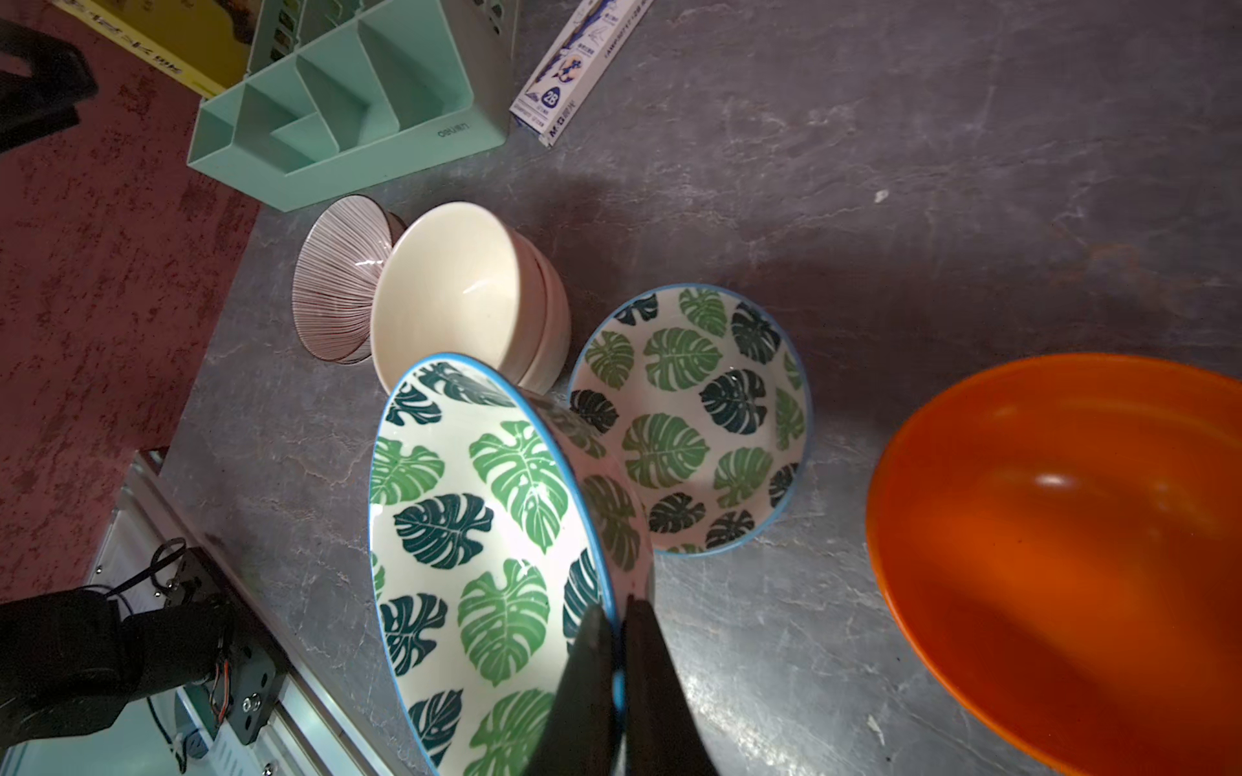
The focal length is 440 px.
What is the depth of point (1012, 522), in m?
0.168
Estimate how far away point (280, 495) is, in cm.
41.5
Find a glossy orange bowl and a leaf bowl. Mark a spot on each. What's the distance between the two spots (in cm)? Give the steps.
Glossy orange bowl: at (1054, 502), depth: about 16.5 cm
Leaf bowl: at (687, 383), depth: about 24.1 cm
Difference in the image plane: about 13.3 cm
Depth difference = 24.1 - 16.5 = 7.6 cm
Distance = sqrt(difference in the image plane^2 + depth difference^2) = sqrt(13.3^2 + 7.6^2) = 15.3 cm
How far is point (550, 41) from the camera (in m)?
0.369
